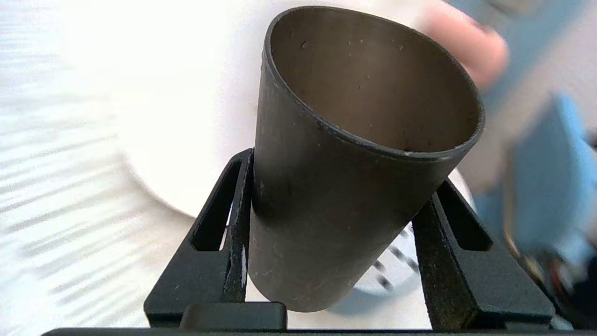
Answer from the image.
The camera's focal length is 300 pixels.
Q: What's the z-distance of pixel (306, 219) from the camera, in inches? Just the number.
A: 4.2
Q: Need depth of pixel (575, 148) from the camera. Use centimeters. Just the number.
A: 60.6
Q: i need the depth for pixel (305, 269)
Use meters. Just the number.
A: 0.131
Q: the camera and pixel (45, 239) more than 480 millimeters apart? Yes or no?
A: No.
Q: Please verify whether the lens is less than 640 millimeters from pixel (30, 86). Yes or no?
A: Yes.
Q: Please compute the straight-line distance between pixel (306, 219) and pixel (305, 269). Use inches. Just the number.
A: 1.4
